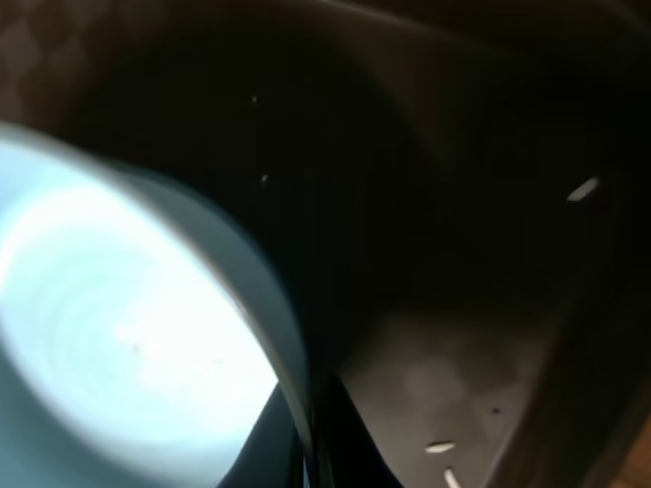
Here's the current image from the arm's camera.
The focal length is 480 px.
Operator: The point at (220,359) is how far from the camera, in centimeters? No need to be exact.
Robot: 12 centimeters.
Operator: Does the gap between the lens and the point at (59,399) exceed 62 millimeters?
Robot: Yes.
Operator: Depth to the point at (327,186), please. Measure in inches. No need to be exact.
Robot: 4 inches.
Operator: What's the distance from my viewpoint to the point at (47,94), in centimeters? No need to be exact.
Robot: 12 centimeters.
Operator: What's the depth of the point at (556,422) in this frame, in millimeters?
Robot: 111 millimeters.
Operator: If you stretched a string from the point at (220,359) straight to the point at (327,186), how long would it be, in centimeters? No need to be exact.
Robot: 5 centimeters.
